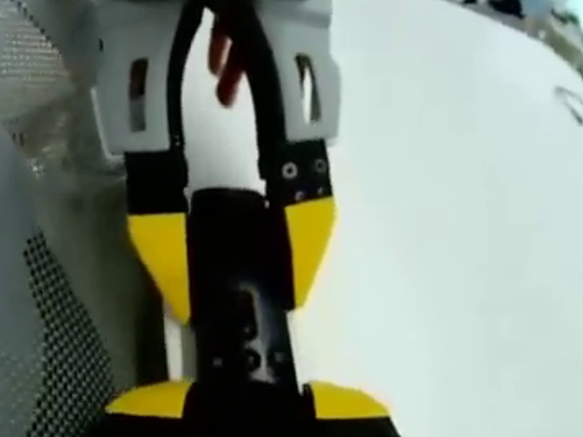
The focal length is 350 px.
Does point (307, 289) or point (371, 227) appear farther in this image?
point (371, 227)

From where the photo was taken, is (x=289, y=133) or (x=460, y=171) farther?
(x=460, y=171)

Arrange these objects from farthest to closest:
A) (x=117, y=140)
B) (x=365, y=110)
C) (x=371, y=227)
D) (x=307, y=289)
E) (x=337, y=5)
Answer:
(x=337, y=5) > (x=365, y=110) > (x=371, y=227) > (x=307, y=289) > (x=117, y=140)

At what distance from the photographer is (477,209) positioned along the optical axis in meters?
0.218

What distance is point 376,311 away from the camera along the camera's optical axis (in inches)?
6.25

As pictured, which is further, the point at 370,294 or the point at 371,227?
the point at 371,227

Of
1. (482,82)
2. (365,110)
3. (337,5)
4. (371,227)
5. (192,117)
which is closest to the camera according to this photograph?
(371,227)

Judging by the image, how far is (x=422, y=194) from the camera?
0.214 meters

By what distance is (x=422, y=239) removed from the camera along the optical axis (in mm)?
192

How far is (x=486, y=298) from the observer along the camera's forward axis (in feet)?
0.576

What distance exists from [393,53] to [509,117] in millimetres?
154

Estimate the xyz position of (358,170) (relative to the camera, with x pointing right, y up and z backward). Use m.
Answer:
(0.043, 0.030, -0.215)

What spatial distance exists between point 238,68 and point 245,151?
0.067 metres

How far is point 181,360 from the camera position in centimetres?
12.3

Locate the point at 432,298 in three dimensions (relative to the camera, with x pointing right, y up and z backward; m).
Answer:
(0.075, -0.041, -0.169)

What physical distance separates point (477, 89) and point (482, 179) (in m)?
0.181

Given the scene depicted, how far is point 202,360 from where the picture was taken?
0.112 m

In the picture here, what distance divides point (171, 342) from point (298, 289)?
5.5 centimetres

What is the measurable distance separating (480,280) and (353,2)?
1.523ft

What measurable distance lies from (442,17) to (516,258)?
22.18 inches

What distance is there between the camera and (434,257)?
0.608ft

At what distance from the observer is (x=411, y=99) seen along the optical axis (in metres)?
0.289

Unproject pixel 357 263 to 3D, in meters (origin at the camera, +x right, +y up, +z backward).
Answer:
(0.033, -0.023, -0.173)
